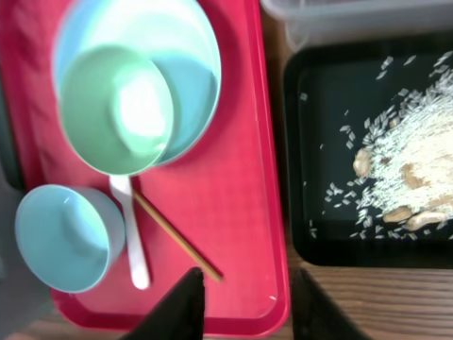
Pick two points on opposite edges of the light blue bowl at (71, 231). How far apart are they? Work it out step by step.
True size: about 11.8 cm
Opposite edges: (16, 234), (123, 244)
Size in the image = sqrt((123 - 16)^2 + (244 - 234)^2) = 107 px
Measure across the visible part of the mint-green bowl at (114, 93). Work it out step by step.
True size: about 11.9 cm
Opposite edges: (109, 45), (123, 174)
Size in the image = sqrt((123 - 109)^2 + (174 - 45)^2) = 130 px
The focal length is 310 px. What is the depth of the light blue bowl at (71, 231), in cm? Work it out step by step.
Distance from the camera = focal length * true size / size in the image = 310 * 11.8 / 107 = 34.2 cm
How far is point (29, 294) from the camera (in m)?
0.367
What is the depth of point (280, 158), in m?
0.299
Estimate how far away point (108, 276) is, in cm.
37.1
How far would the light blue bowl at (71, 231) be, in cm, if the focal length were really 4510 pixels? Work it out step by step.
Distance from the camera = focal length * true size / size in the image = 4510 * 11.8 / 107 = 497.4 cm
